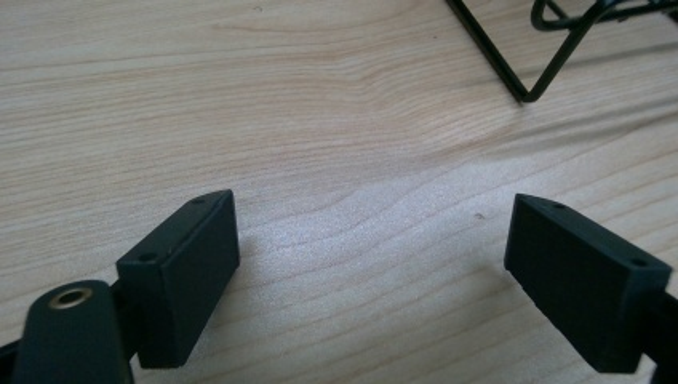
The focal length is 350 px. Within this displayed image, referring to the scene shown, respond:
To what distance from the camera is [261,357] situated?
0.296 feet

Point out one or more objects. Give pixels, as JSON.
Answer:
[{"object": "wire rack", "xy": [528, 95]}]

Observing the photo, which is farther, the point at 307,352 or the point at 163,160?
the point at 163,160

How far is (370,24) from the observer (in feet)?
0.517

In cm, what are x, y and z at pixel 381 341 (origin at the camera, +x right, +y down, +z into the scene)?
(1.1, 4.0, 9.4)

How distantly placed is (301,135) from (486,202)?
6.8 cm

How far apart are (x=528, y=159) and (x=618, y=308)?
0.244ft

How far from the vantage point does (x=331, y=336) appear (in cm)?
9.4

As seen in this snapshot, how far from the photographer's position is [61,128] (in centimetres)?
12.2

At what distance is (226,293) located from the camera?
0.098 metres

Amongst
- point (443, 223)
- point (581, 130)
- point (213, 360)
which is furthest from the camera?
point (581, 130)

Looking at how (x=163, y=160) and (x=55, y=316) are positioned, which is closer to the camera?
(x=55, y=316)

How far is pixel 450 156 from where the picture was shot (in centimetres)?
12.4

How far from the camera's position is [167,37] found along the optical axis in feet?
0.482

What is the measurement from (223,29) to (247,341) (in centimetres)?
12.8

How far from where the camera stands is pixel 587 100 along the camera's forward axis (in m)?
0.141

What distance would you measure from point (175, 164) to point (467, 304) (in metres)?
0.103

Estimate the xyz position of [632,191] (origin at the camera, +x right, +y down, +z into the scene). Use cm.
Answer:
(10.3, 0.0, 12.1)
